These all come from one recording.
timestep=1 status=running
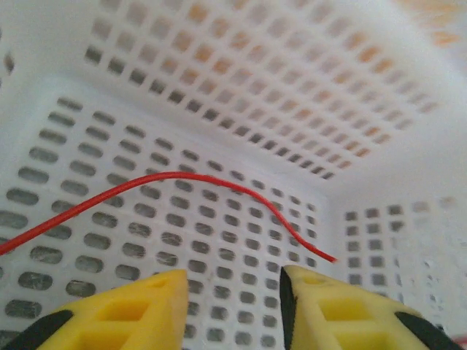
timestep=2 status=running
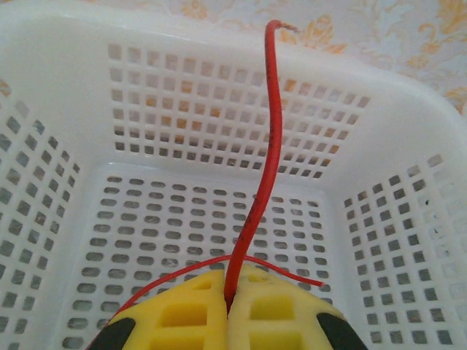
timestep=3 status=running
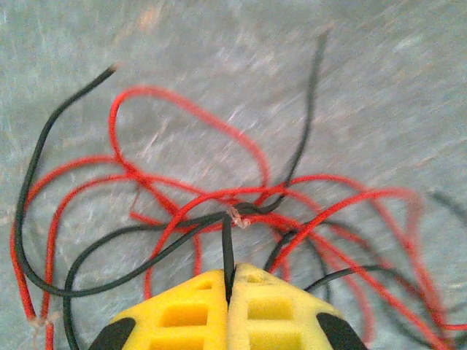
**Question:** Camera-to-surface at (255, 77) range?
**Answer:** ~19.6 centimeters

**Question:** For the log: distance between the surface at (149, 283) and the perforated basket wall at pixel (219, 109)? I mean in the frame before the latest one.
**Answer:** ~12.0 centimeters

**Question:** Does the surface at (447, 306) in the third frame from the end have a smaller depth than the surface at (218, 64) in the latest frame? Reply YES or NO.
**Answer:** YES

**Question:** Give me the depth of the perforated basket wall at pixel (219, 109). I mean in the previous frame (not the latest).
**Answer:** ~19.3 centimeters

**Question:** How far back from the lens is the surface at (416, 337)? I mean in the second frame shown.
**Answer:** ~15.8 centimeters

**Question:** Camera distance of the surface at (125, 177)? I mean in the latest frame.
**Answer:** ~16.3 centimeters

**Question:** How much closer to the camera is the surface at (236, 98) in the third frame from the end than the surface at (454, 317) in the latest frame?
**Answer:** 4.5 centimeters

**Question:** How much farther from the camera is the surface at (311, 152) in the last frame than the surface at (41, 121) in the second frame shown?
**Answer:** 4.3 centimeters

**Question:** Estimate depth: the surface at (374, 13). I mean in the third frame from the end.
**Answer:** ~11.5 centimeters

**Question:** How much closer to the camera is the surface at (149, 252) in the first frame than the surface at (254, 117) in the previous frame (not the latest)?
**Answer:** 6.7 centimeters

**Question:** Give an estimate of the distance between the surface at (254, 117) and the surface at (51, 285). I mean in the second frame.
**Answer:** ~16.0 centimeters

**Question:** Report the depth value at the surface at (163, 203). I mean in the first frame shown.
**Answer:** ~13.9 centimeters

